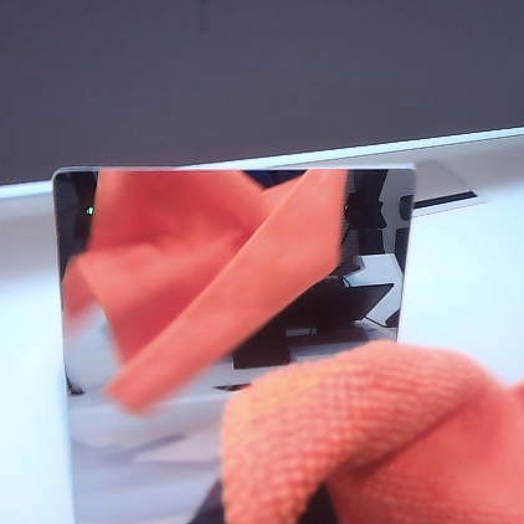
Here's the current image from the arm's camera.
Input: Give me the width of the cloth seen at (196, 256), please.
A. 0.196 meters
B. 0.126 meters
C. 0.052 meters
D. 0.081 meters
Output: B
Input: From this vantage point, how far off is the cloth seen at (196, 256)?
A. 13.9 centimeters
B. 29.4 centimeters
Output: B
